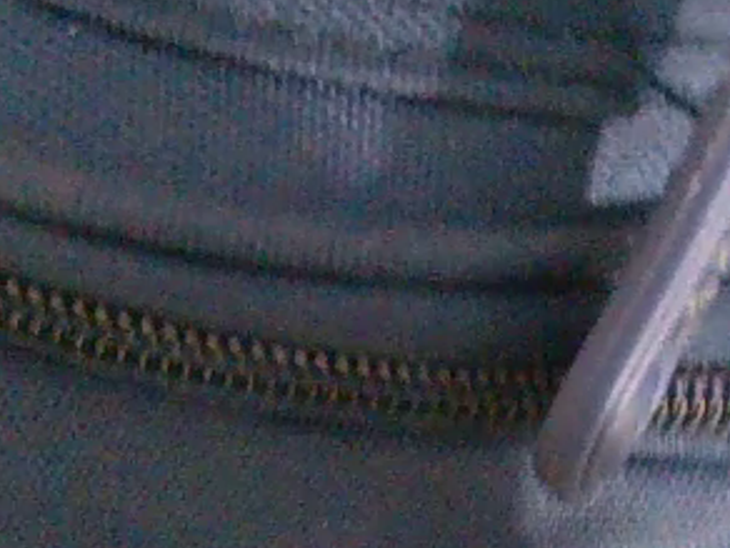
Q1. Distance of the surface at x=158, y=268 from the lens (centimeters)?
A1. 9.6 cm

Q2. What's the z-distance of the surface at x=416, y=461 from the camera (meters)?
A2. 0.100 m

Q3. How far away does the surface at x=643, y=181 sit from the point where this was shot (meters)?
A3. 0.096 m

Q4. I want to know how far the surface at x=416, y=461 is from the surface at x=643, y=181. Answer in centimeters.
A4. 3.6 cm

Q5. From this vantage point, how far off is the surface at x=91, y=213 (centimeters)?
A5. 9.4 cm

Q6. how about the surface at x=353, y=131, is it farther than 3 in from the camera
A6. yes

